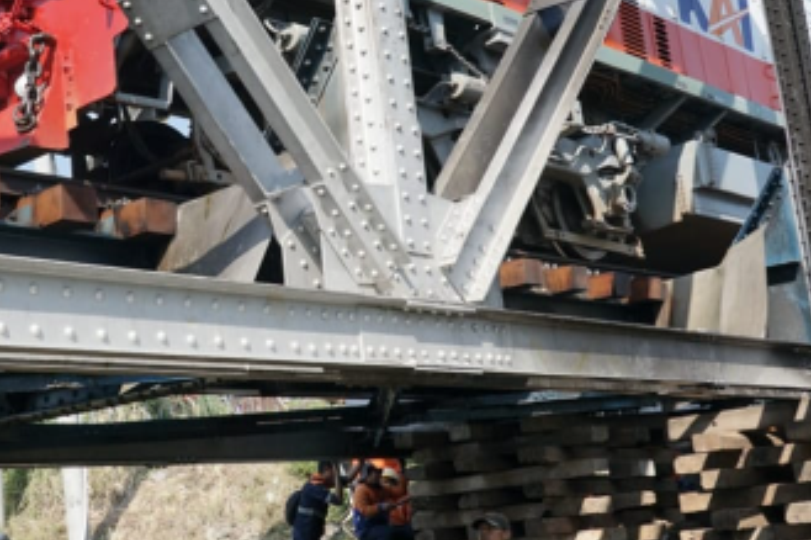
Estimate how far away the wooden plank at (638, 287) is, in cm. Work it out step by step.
Edges: (616, 288), (667, 290)
True size ≈ 29.8 cm
Apparent size = √((667 − 616)² + (290 − 288)²) = 51 px
Focal length ≈ 1320 px
Distance from the camera = focal length × true size ÷ apparent size = 1320 × 29.8 ÷ 51 = 771.3 cm
